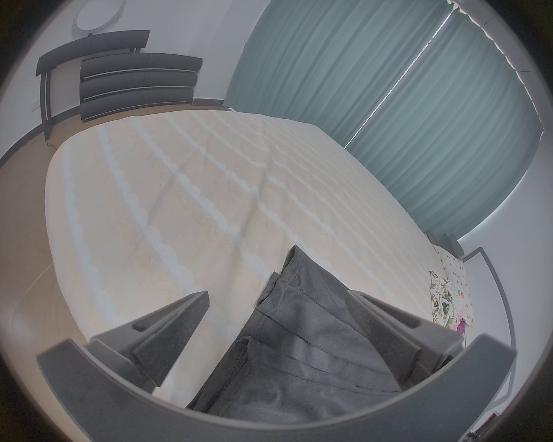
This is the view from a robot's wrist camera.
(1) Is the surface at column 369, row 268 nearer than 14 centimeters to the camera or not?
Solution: no
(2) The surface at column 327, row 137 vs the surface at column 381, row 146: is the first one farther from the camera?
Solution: no
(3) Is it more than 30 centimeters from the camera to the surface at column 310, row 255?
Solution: no
